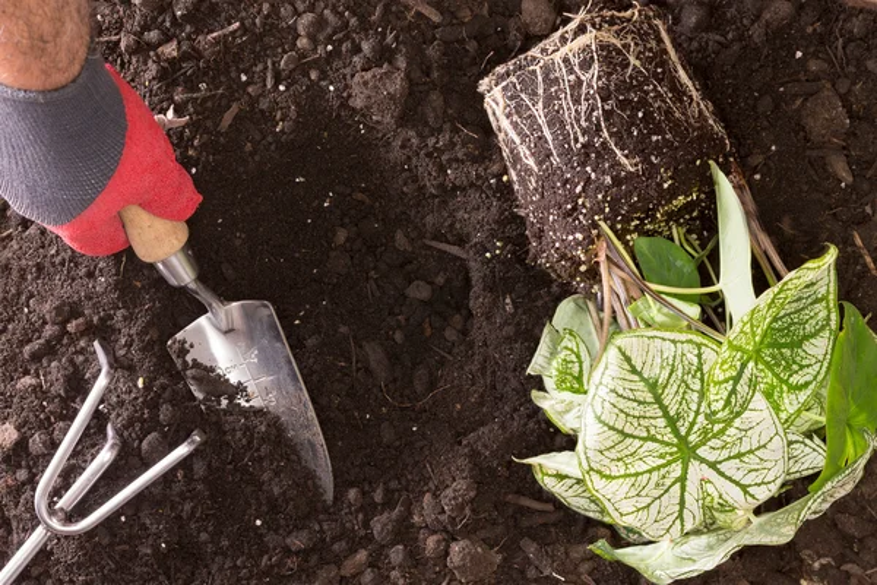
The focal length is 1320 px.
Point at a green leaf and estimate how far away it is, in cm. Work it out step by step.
Pixel: (673, 438)
Edge pixels: (601, 360), (744, 512)
Apparent size = √((744 - 601)² + (512 - 360)²) = 209 px
Real size ≈ 12.2 cm
Distance = focal length × real size / apparent size = 1320 × 12.2 / 209 = 77.1 cm
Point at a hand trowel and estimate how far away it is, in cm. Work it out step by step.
Pixel: (233, 342)
Edge pixels: (127, 208), (332, 495)
Apparent size = √((332 - 127)² + (495 - 208)²) = 353 px
Real size ≈ 26.9 cm
Distance = focal length × real size / apparent size = 1320 × 26.9 / 353 = 100.6 cm
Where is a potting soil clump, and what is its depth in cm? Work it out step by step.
Pixel: (602, 138)
Edge pixels: (588, 278), (600, 12)
Apparent size = √((600 - 588)² + (278 - 12)²) = 266 px
Real size ≈ 18.2 cm
Distance = focal length × real size / apparent size = 1320 × 18.2 / 266 = 90.3 cm
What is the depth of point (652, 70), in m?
0.90
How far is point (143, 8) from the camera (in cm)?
101.9
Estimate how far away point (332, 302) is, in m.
1.04
